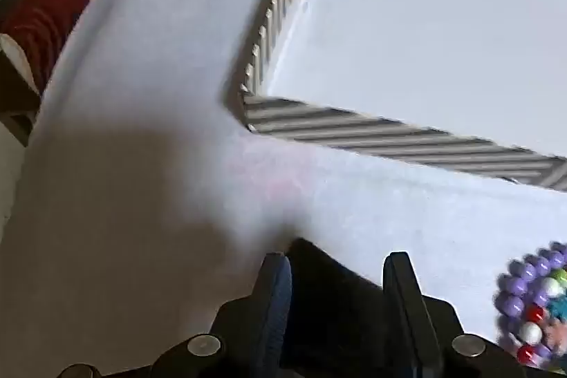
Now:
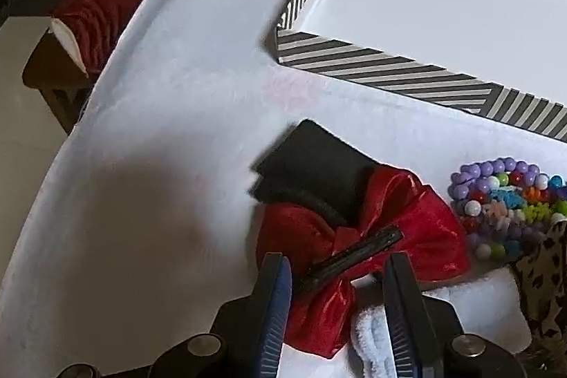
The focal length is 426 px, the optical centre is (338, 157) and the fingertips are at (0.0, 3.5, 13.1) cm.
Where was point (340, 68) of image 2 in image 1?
[340, 138]
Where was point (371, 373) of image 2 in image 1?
out of view
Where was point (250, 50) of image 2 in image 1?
[210, 108]
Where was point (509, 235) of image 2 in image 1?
out of view
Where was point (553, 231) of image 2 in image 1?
out of view
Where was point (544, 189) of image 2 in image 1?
out of view
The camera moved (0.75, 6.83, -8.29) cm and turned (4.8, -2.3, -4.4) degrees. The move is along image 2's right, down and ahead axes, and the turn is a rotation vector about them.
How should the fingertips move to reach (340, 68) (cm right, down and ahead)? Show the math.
Same point in image 1: (340, 138)
Lens distortion: small
Corrected for the turn = (340, 138) rotated by (-4.8, 2.3, 4.4) degrees = (357, 175)
Parallax in y = 175 - 68 = 107 px
Pixels from centre = 175 - 157 = 18 px
Depth = (focal length * move down - pixels from centre * move ahead) / parallax = (426 * 6.83 - 18 * (-8.29)) / 107 = (2909.58 - (-149.22)) / 107 = 3058.8 / 107 = 28.6 cm
Right of the camera = (x - centre x) * depth / focal length = (340 - 338) * 28.6 / 426 = 0.1 cm
Down from the camera = (y - centre y) * depth / focal length = (68 - 157) * 28.6 / 426 = -6.0 cm
Offset = (right, down, depth) - fingertips = (0.1, -6.0, 28.6) - (0.0, 3.5, 13.1) = (0.1, -9.5, 15.5) cm
Would closing now pinch that exact spot? no
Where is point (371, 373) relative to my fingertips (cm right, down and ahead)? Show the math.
Same point in image 1: out of view, so can't triangulate
Depth ~ 18.0 cm
Right of the camera ~ 1.5 cm
Down from the camera ~ 10.1 cm
Offset = (right, down, depth) - fingertips = (1.5, 10.1, 18.0) - (0.0, 3.5, 13.1) = (1.5, 6.6, 4.9) cm
Would closing now pinch that exact spot? no
